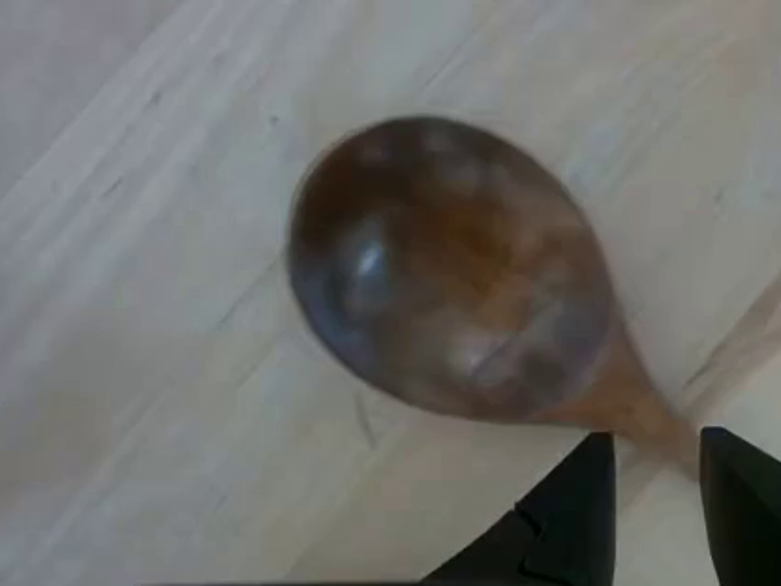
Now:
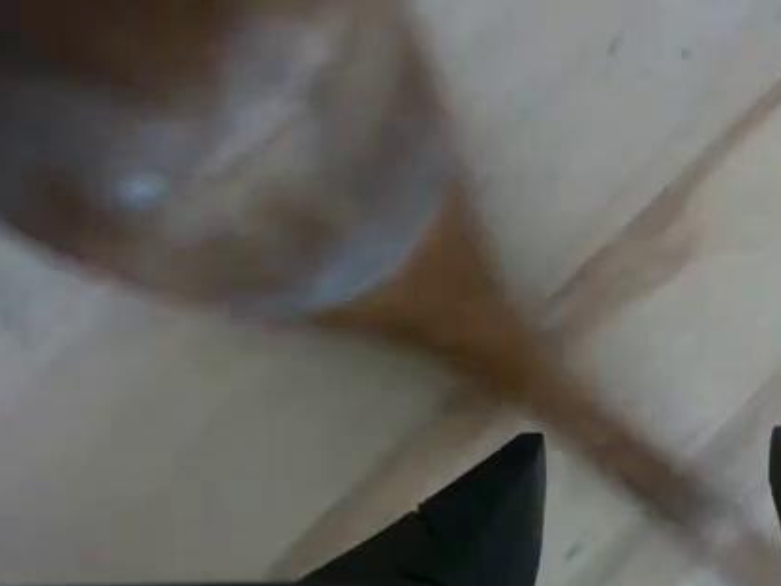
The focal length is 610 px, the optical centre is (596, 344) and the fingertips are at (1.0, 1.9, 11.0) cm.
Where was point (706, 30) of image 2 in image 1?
out of view
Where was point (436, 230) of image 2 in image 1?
[611, 351]
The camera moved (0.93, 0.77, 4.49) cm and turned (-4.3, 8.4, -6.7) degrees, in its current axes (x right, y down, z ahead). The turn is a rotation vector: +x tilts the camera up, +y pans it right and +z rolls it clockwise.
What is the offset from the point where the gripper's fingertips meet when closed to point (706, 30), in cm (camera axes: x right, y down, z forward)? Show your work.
Match in image 1: out of view, so can't triangulate
Depth ~ 11.0 cm
Right of the camera = (x - centre x) * depth / focal length = (706 - 596) * 11.0 / 610 = 2.0 cm
Down from the camera = (y - centre y) * depth / focal length = (30 - 344) * 11.0 / 610 = -5.7 cm
From the fingertips = (right, down, depth) - fingertips = (2.0, -5.7, 11.0) - (1.0, 1.9, 11.0) = (1.0, -7.6, 0.0) cm
Between the fingers? no
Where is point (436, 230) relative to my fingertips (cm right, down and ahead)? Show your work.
Match in image 1: (611, 351)
Lens distortion: small
Corrected for the turn = (611, 351) rotated by (4.3, -8.4, 6.7) degrees = (523, 302)
Shift in x = 523 - 436 = 87 px
Pixels from centre = 523 - 596 = -73 px
Depth = (focal length * move right - pixels from centre * move ahead) / shift = (610 * 0.93 - (-73) * 4.49) / 87 = (567.3 - (-327.77)) / 87 = 895.07 / 87 = 10.3 cm
Right of the camera = (x - centre x) * depth / focal length = (436 - 596) * 10.3 / 610 = -2.7 cm
Down from the camera = (y - centre y) * depth / focal length = (230 - 344) * 10.3 / 610 = -1.9 cm
From the fingertips = (right, down, depth) - fingertips = (-2.7, -1.9, 10.3) - (1.0, 1.9, 11.0) = (-3.7, -3.8, -0.7) cm
Between the fingers? no
